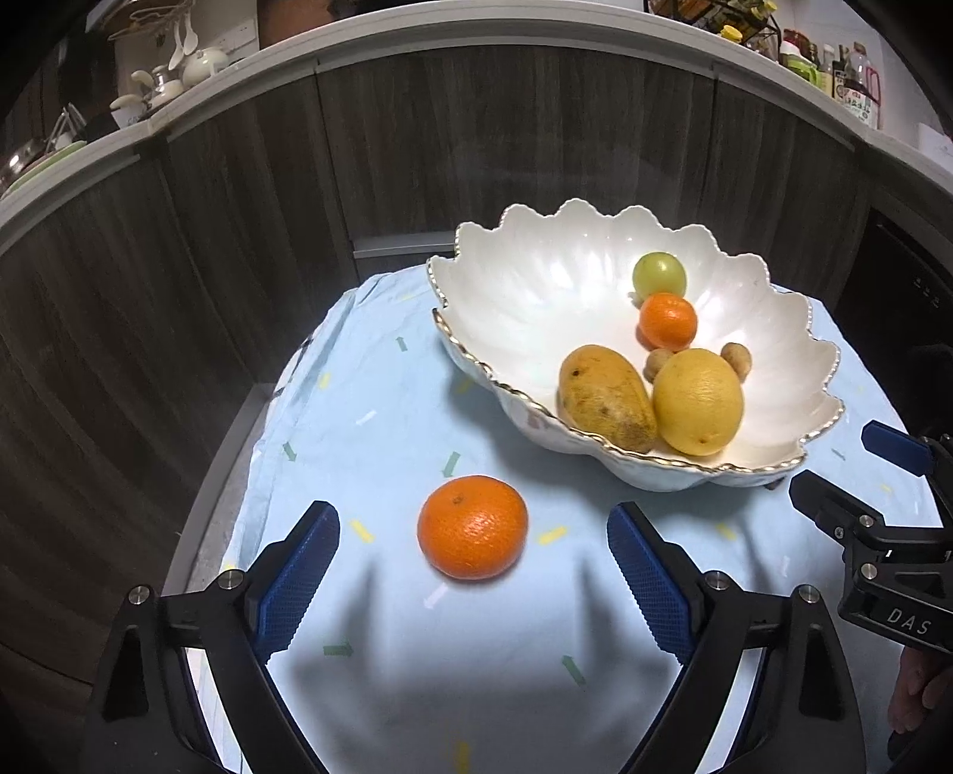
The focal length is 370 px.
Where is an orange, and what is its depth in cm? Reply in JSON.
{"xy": [475, 522], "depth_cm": 13.6}
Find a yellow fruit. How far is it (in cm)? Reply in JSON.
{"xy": [696, 396], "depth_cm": 15.4}
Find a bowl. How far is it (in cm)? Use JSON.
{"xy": [534, 289], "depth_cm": 28.5}
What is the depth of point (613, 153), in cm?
41.5
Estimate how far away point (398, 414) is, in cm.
22.0
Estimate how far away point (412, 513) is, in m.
0.18
